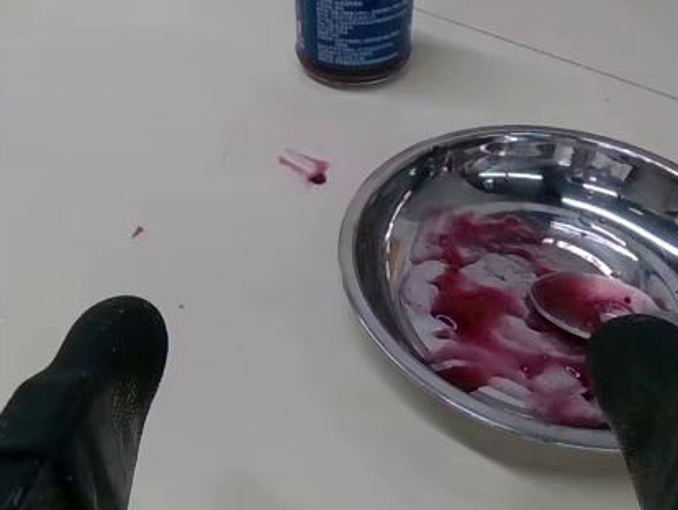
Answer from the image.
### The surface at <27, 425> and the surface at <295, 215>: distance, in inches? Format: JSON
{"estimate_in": 7.8}

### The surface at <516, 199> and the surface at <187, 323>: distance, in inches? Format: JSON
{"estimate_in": 5.3}

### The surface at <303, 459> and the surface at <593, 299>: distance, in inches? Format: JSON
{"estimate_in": 4.4}

